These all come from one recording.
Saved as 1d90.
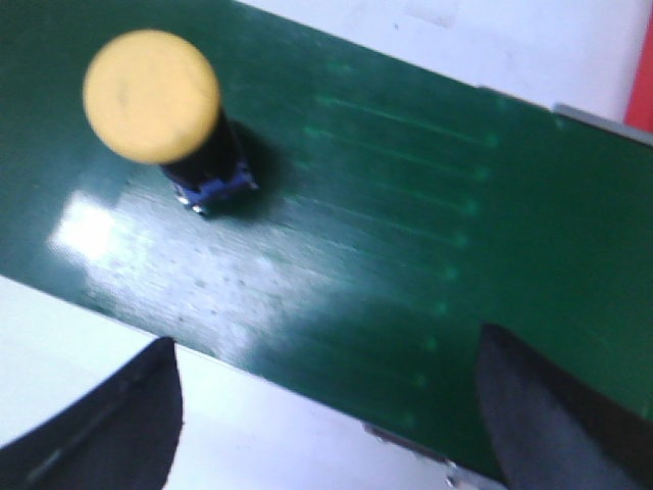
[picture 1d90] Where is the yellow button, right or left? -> left
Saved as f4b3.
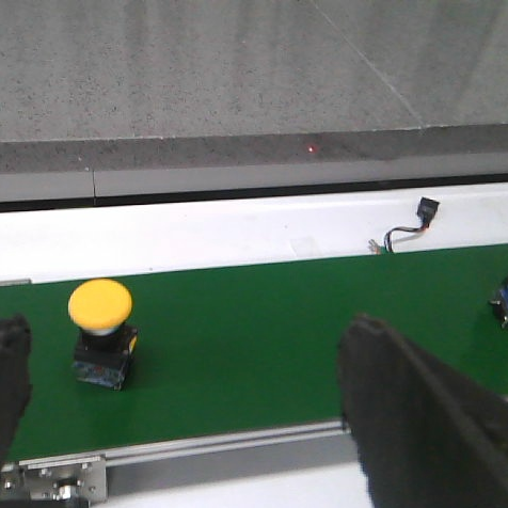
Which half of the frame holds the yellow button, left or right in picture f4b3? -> left
